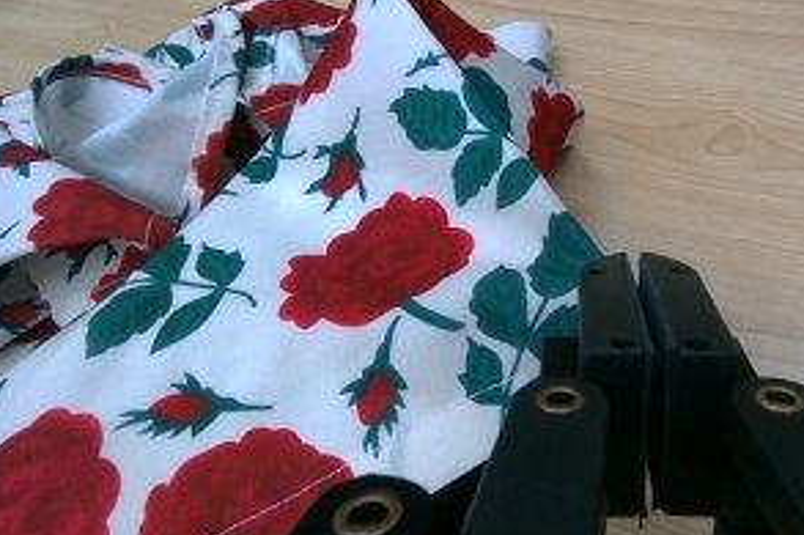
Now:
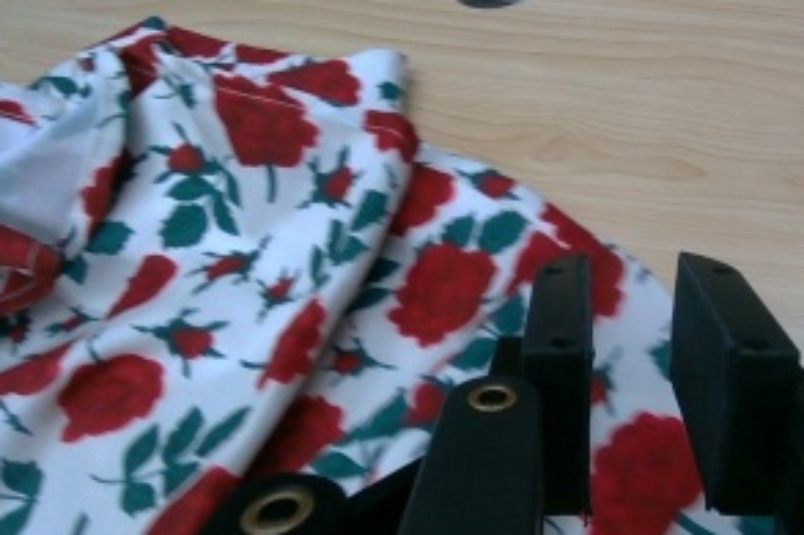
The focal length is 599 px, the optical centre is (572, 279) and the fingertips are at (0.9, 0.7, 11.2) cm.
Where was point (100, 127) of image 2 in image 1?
[213, 87]
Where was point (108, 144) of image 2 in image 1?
[221, 105]
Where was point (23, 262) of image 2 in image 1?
[141, 235]
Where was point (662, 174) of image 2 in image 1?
out of view
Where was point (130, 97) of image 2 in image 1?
[247, 60]
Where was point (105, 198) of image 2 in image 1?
[217, 170]
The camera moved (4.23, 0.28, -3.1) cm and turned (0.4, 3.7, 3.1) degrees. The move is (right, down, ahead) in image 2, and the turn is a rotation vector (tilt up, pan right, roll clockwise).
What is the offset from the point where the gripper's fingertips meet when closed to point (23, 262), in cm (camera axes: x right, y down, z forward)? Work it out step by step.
Match in image 1: (141, 235)
Lens distortion: small
Without the rotation = (141, 235) rotated by (-0.4, -3.7, -3.1) degrees = (78, 263)
Disparity in x = 78 − 23 = 55 px
Pixels from centre = 78 − 572 = -494 px
Depth = (focal length × move right − pixels from centre × move ahead) ÷ disparity = (599 × 4.23 − (-494) × (-3.1)) ÷ 55 = (2533.77 − 1531.4) ÷ 55 = 1002.37 ÷ 55 = 18.2 cm
Right of the camera ≈ -16.9 cm
Down from the camera ≈ -0.5 cm
Offset = (right, down, depth) − fingertips = (-16.9, -0.5, 18.2) − (0.9, 0.7, 11.2) = (-17.8, -1.2, 7.0) cm
Between the fingers? no
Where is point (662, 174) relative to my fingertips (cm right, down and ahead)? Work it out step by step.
Match in image 1: out of view, so can't triangulate
Depth by eye ≈ 22.0 cm
Right of the camera = (x − centre x) × depth ÷ focal length = (662 − 572) × 22.0 ÷ 599 = 3.3 cm
Down from the camera = (y − centre y) × depth ÷ focal length = (174 − 279) × 22.0 ÷ 599 = -3.9 cm
Offset = (right, down, depth) − fingertips = (3.3, -3.9, 22.0) − (0.9, 0.7, 11.2) = (2.4, -4.6, 10.8) cm
Between the fingers? no
